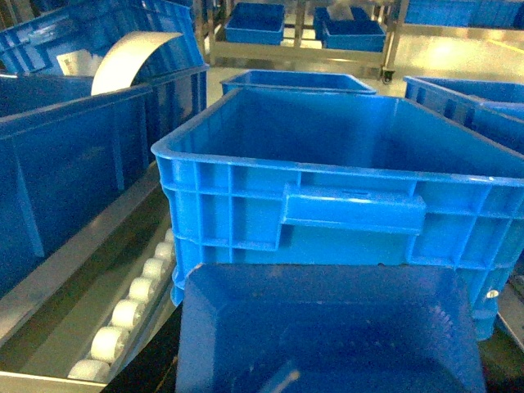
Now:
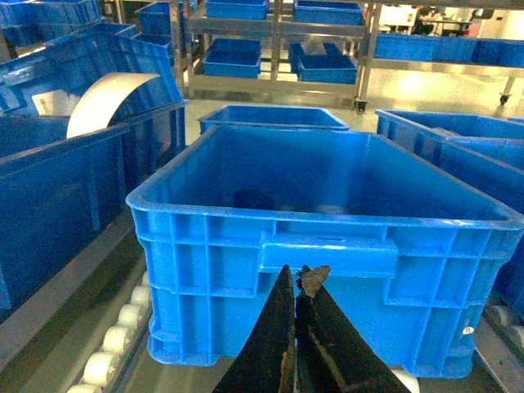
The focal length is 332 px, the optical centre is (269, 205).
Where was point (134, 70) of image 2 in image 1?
[156, 30]
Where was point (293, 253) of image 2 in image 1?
[317, 205]
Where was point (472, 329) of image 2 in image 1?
[496, 293]
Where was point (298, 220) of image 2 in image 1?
[324, 172]
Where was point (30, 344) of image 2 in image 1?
[62, 288]
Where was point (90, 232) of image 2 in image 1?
[114, 190]
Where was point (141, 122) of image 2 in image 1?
[163, 84]
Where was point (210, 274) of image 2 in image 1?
[233, 226]
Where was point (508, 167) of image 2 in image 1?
out of view
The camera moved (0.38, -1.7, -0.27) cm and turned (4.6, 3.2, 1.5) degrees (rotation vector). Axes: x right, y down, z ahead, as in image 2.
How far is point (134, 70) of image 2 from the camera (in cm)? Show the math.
Match in image 1: (156, 30)
Lens distortion: small
Corrected for the turn = (156, 30) rotated by (-4.6, -3.2, -1.5) degrees = (135, 63)
Disparity in y = 63 − 70 = -7 px, too small to triangulate
Depth ≈ 72.2 cm
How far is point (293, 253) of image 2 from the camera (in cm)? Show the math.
Match in image 1: (317, 205)
Lens distortion: small
Corrected for the turn = (317, 205) rotated by (-4.6, -3.2, -1.5) degrees = (299, 231)
Disparity in y = 231 − 253 = -22 px
Pixels from centre = 231 − 205 = 26 px
Depth = (focal length × move down − pixels from centre × move ahead) ÷ disparity = (332 × (-1.7) − 26 × (-0.27)) ÷ (-22) = (-564.4 − (-7.02)) ÷ (-22) = -557.38 ÷ (-22) = 25.3 cm
